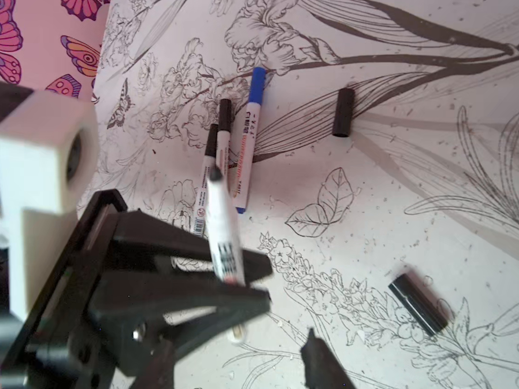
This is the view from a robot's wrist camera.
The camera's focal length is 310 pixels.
### From the camera, how far is the slim white plastic marker pen at 251,119?
0.305 m

### From the camera, how far is the black pen cap at 346,93?
0.243 m

### If I want the jaws centered on the black pen cap at 346,93 vertically in the wrist view, how far up or down do I go?
up by 0.034 m

### need to line up on the slim white plastic marker pen at 251,119, how much each way
right by 0.016 m and up by 0.000 m

### Lateral shift needed to align the end effector with the black pen cap at 346,93?
right by 0.087 m

